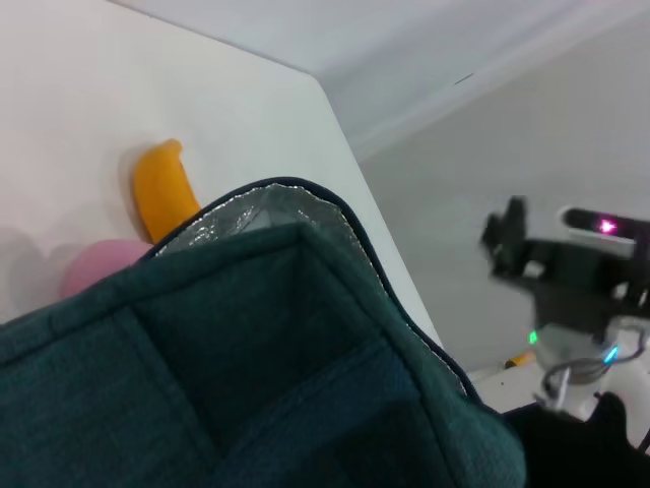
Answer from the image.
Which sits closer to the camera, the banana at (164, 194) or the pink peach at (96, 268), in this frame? The pink peach.
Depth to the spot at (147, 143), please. 47.0 cm.
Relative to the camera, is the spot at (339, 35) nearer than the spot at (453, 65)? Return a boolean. True
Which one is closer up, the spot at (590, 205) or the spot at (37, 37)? The spot at (37, 37).
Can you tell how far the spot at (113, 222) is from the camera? 40.2 cm.
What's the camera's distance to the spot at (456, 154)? 143.2 cm.
